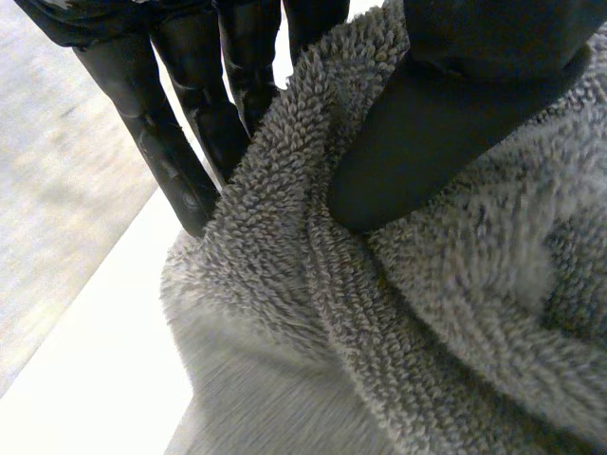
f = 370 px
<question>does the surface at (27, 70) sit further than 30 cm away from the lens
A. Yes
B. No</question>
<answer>A. Yes</answer>
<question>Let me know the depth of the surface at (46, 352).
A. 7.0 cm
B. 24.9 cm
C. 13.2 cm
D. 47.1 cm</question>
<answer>D. 47.1 cm</answer>
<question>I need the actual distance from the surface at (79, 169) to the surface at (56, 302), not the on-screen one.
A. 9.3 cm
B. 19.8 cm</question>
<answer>B. 19.8 cm</answer>
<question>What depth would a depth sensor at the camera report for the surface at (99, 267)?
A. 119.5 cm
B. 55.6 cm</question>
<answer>B. 55.6 cm</answer>
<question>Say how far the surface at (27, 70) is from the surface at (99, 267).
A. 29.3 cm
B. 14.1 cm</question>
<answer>A. 29.3 cm</answer>
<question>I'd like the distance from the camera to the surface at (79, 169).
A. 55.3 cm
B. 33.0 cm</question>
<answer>A. 55.3 cm</answer>
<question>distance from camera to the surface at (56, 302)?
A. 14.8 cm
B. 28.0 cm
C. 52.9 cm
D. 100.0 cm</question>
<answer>C. 52.9 cm</answer>
